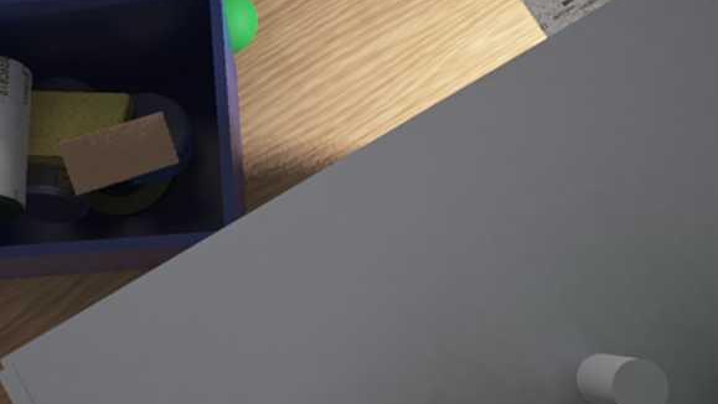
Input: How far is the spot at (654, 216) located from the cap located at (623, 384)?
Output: They're about 68 mm apart.
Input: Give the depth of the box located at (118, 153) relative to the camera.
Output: 542 mm.
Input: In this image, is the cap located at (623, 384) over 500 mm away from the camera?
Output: Nope
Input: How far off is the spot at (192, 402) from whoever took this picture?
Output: It's roughly 247 mm from the lens.
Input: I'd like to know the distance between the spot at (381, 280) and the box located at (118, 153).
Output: They're about 344 mm apart.
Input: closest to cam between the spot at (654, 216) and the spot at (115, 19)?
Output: The spot at (654, 216) is in front.
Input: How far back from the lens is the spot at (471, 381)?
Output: Maybe 258 mm.
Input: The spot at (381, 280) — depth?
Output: 259 mm.
